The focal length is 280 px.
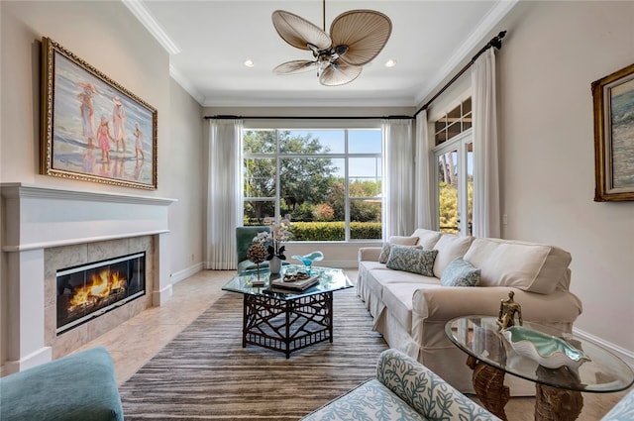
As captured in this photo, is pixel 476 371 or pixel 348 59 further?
pixel 348 59

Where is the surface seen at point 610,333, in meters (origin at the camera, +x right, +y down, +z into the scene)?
(2.08, 0.87, 1.97)

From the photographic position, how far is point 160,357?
2.14 meters

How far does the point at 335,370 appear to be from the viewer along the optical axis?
1947 mm

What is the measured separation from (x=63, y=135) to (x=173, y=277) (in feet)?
8.94

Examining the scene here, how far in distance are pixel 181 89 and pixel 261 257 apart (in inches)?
143

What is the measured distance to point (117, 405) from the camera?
36.9 inches

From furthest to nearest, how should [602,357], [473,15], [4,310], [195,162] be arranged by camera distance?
[195,162] → [473,15] → [4,310] → [602,357]

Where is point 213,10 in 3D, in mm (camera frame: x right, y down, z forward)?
(-1124, -2173, 3020)

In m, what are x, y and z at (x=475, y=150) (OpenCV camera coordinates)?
(1.86, -0.71, 3.28)

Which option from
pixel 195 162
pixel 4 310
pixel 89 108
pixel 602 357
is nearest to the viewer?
pixel 602 357

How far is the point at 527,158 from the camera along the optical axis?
2695mm

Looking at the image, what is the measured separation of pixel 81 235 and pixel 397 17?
3.80 metres

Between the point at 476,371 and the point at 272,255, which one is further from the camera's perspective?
the point at 272,255

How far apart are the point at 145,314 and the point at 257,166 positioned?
3.36 m

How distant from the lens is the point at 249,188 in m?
5.63

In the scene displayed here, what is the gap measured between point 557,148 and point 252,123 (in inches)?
185

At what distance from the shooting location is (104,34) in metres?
2.55

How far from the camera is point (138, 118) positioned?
303 centimetres

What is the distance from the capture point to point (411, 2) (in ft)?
9.57

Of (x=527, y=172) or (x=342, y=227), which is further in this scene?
(x=342, y=227)

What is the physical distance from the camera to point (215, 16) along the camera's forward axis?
3.12 meters

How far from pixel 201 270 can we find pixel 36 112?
3786 mm
